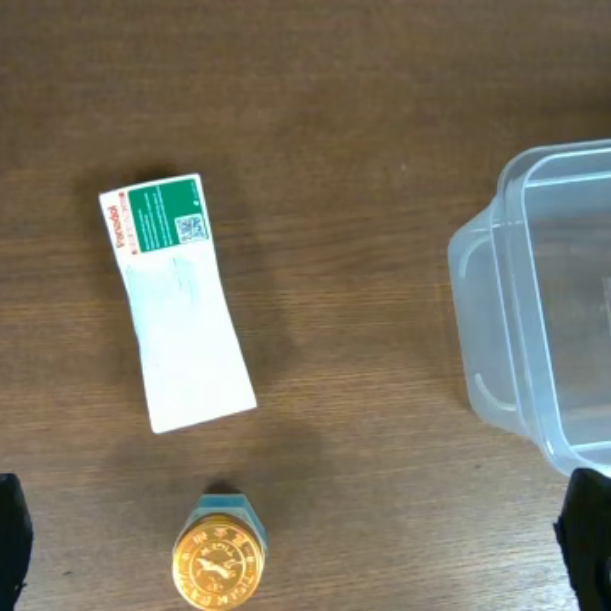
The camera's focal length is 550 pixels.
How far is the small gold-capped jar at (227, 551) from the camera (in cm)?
23.4
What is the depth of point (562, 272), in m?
0.32
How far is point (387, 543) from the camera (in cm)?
29.4
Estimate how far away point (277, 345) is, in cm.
30.0
